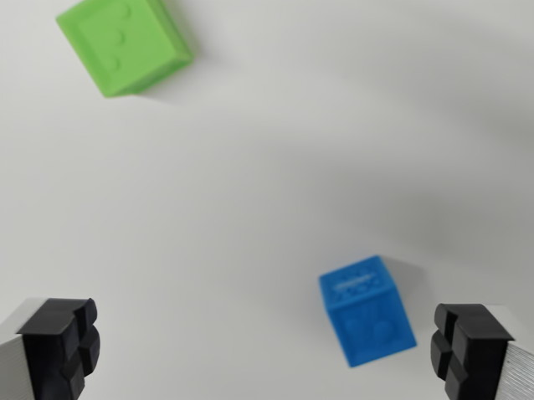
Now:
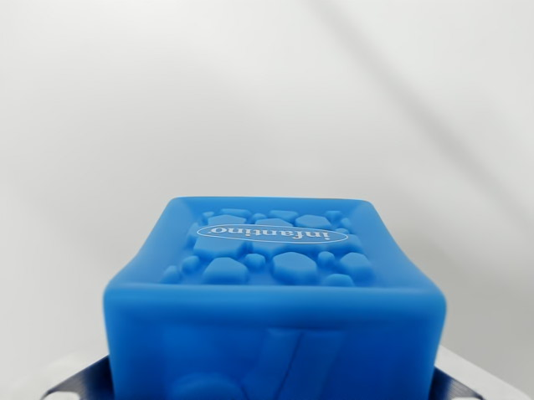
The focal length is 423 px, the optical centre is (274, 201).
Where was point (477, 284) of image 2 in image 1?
[492, 288]
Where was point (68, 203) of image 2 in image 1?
[259, 328]
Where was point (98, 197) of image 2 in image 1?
[272, 319]
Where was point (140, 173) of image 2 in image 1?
[289, 300]
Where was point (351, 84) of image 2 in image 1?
[378, 220]
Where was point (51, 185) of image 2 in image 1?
[248, 322]
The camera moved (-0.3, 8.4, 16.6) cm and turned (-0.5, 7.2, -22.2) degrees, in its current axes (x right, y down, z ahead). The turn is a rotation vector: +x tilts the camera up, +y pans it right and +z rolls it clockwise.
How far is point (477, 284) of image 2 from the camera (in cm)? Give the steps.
Same point in image 1: (492, 288)
Lens distortion: small
Without the rotation = (492, 288) rotated by (0.5, -7.2, 22.2) degrees = (385, 342)
Disparity in x = 385 - 477 = -92 px
Pixels from centre = 385 - 274 = 111 px
Depth = (focal length × move right - pixels from centre × move ahead) / disparity = (423 × (-0.3) - 111 × 16.6) / (-92) = (-126.9 - 1842.6) / (-92) = -1969.5 / (-92) = 21.4 cm
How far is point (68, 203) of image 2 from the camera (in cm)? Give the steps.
Same point in image 1: (259, 328)
Lens distortion: small
Without the rotation = (259, 328) rotated by (0.5, -7.2, 22.2) degrees = (159, 301)
Disparity in y = 301 - 203 = 98 px
Pixels from centre = 301 - 201 = 100 px
Depth = (focal length × move down - pixels from centre × move ahead) / disparity = (423 × 8.4 - 100 × 16.6) / 98 = (3553.2 - 1660) / 98 = 1893.2 / 98 = 19.3 cm
